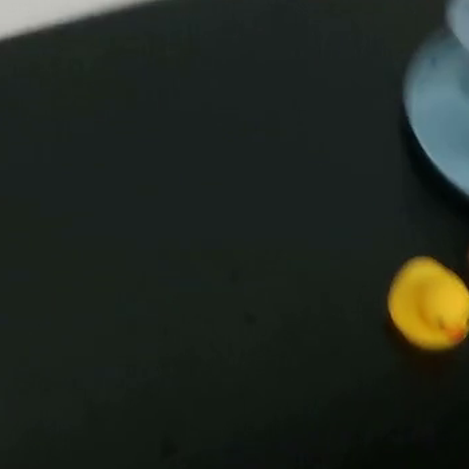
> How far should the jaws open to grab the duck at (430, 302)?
roughly 5.7 cm
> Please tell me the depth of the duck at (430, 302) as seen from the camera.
roughly 47.0 cm
